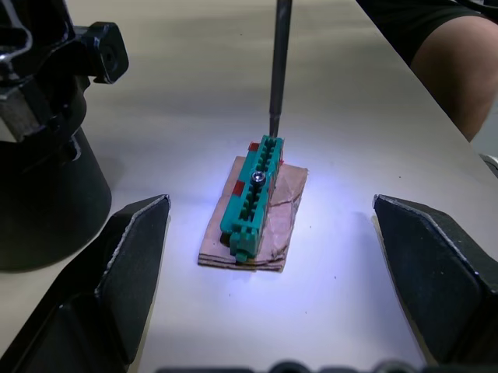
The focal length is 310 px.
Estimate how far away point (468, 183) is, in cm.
12.3
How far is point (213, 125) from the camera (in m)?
0.149
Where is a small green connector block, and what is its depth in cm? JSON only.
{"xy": [243, 221], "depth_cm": 9.0}
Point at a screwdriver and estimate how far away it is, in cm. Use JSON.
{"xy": [277, 70], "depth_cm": 8.1}
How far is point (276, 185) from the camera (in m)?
0.115
